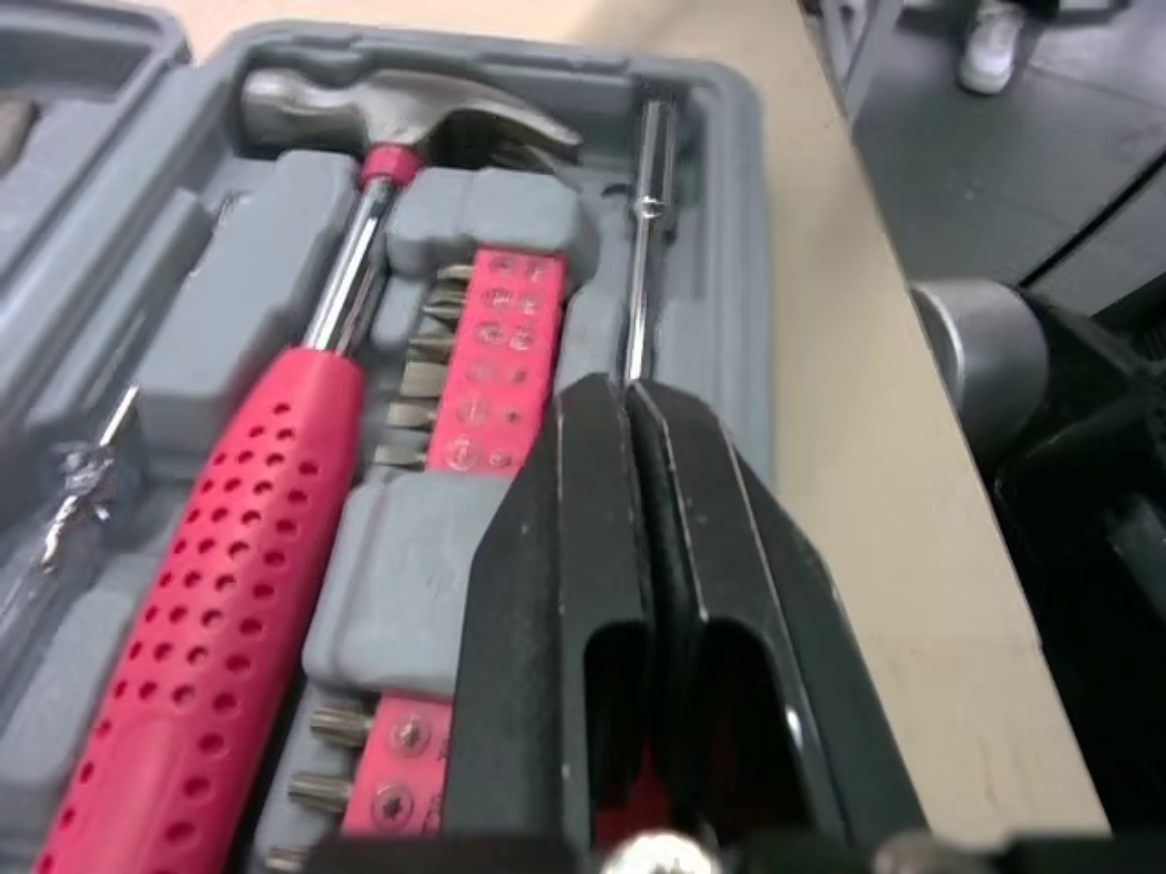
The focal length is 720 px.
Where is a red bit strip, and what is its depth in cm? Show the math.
Pixel: (496, 374)
Opposite edges: (452, 352), (553, 376)
Size in the image = sqrt((553 - 452)^2 + (376 - 352)^2) = 104 px
Physical size: about 1.8 cm
Depth = focal length * physical size / size in the image = 720 * 1.8 / 104 = 12.5 cm
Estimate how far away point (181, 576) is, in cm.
9.6
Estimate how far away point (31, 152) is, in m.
0.146
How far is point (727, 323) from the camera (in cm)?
12.2
